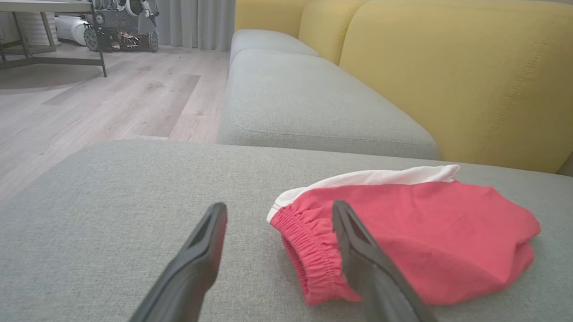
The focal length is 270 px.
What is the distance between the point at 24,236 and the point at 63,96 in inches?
66.45

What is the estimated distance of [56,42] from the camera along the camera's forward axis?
258.5cm

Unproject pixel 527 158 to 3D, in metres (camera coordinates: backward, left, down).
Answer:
(-0.661, -0.596, -0.007)

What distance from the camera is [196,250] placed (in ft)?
0.248

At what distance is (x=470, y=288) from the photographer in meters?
0.200

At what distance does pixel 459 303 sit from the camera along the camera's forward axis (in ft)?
0.711

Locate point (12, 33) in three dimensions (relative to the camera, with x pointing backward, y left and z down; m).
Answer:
(-1.983, 2.121, -1.001)

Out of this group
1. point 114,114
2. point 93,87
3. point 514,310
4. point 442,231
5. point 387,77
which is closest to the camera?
point 514,310

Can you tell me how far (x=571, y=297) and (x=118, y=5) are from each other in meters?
3.666

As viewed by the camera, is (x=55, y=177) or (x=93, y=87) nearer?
(x=55, y=177)

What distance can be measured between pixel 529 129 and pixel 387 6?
2.727 ft

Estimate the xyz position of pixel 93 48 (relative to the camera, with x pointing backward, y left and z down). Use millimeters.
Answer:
(-2582, 1878, -1100)

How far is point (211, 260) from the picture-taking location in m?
0.077

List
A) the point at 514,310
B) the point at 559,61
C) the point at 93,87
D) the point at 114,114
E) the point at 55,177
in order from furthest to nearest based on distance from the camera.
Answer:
the point at 93,87 → the point at 114,114 → the point at 559,61 → the point at 55,177 → the point at 514,310

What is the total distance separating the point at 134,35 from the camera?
2784 millimetres

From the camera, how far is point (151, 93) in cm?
173.9

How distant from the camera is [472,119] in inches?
26.39

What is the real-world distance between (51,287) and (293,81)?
82.4cm

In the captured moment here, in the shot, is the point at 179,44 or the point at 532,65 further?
the point at 179,44

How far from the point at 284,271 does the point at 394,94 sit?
3.063 feet

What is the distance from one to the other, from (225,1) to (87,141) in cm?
288.8

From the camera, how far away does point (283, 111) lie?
0.664m

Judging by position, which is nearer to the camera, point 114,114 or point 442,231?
point 442,231
